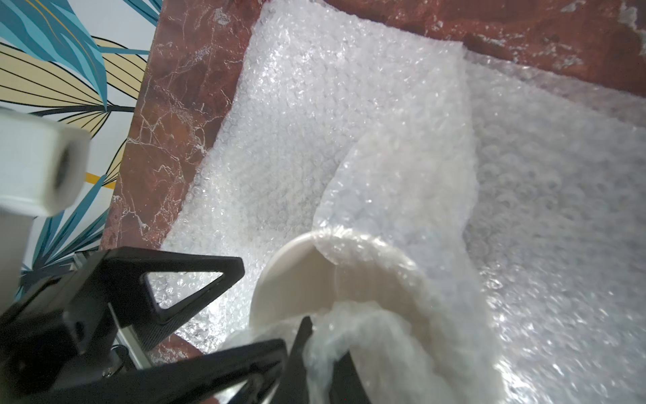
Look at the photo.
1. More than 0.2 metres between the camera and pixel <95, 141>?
Yep
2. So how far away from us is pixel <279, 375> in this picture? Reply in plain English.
From the lens, pixel <279, 375> is about 9.8 centimetres away.
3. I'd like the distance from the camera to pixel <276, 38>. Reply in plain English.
The estimated depth of pixel <276, 38> from the camera is 22.3 centimetres.
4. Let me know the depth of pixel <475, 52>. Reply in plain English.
The distance between the lens and pixel <475, 52> is 14.8 centimetres.
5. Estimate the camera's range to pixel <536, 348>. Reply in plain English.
Measured from the camera, pixel <536, 348> is 12.8 centimetres away.
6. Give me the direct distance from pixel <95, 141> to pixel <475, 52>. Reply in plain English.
The distance from pixel <95, 141> to pixel <475, 52> is 54.0 centimetres.
